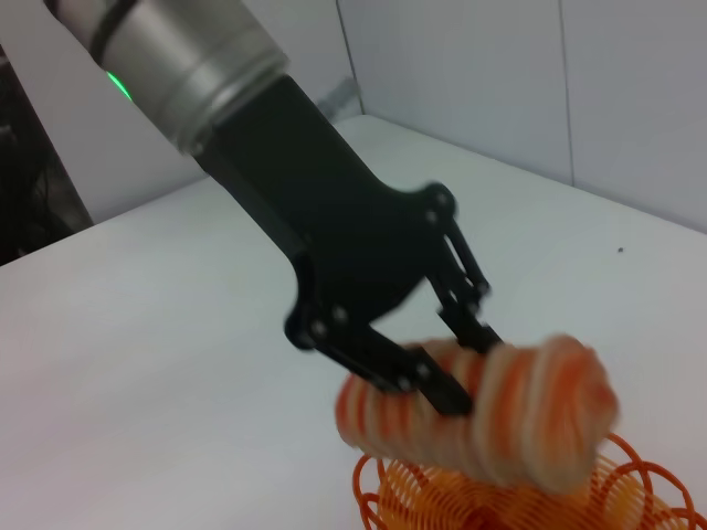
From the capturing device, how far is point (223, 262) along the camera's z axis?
73.2 centimetres

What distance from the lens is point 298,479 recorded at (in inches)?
17.49

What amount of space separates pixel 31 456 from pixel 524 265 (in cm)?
43.3

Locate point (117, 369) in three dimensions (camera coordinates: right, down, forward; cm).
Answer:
(-22.1, 9.3, 61.1)

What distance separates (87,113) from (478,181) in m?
0.501

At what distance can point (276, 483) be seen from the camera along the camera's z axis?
0.446m

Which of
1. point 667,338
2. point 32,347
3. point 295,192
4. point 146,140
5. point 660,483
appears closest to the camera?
point 295,192

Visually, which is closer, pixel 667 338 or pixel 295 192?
pixel 295 192

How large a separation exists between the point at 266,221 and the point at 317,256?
0.022m

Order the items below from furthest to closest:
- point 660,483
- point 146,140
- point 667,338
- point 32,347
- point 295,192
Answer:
point 146,140 → point 32,347 → point 667,338 → point 660,483 → point 295,192

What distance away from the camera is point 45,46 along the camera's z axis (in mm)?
807

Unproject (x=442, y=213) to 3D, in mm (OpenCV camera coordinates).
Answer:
(30, -19, 245)

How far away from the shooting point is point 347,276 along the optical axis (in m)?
0.232

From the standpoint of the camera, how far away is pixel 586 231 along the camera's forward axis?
595 mm

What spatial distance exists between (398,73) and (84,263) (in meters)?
0.465

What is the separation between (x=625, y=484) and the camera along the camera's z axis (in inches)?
14.09

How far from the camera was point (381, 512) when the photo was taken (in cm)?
36.4

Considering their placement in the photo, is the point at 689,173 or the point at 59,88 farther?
the point at 59,88

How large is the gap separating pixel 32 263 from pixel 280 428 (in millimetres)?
539

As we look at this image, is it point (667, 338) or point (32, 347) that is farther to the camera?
point (32, 347)

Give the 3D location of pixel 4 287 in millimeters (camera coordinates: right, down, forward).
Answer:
(-432, 26, 820)

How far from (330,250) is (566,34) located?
447 mm

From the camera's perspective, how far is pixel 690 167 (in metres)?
0.533
